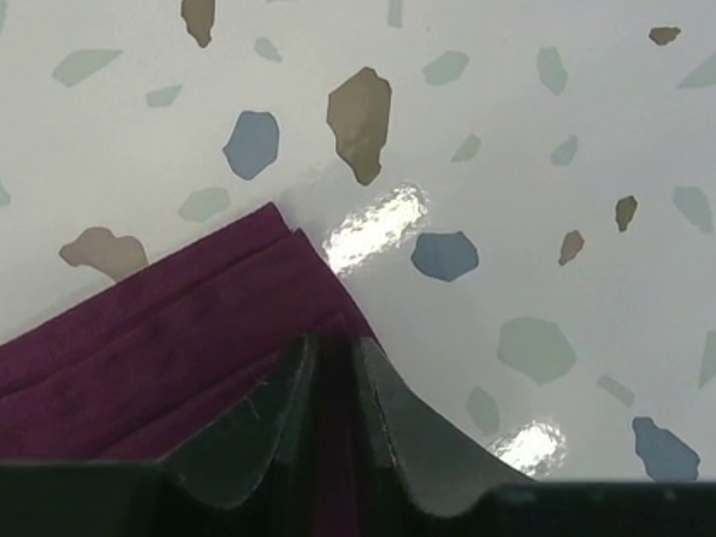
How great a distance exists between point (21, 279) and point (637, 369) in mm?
145

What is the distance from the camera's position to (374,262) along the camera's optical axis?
157mm

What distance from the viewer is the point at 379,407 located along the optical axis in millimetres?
102

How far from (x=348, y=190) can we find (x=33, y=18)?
0.261 feet

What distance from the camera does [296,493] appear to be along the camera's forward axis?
0.333 feet

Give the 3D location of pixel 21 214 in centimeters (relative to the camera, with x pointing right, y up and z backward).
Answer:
(-7.4, 1.2, -14.6)

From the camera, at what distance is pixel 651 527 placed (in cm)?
3.3

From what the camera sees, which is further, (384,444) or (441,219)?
(441,219)

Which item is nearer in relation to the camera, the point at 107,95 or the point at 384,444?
the point at 384,444

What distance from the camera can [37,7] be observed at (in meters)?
0.147

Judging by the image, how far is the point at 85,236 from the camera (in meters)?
0.148

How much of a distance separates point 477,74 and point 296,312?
0.070 meters

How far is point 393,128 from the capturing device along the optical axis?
158 mm

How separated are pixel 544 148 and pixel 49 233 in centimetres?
11.6

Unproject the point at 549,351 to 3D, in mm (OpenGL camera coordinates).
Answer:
(46, -20, -163)

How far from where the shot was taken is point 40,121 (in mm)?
147

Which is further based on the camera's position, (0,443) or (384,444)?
(0,443)

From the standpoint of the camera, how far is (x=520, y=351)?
16.2 centimetres

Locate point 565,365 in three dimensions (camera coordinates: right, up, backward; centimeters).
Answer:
(5.0, -2.3, -16.3)

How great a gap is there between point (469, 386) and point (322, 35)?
88mm

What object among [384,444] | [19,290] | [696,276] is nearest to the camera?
[384,444]

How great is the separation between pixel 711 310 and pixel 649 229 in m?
0.026

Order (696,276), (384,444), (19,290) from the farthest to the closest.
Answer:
1. (696,276)
2. (19,290)
3. (384,444)
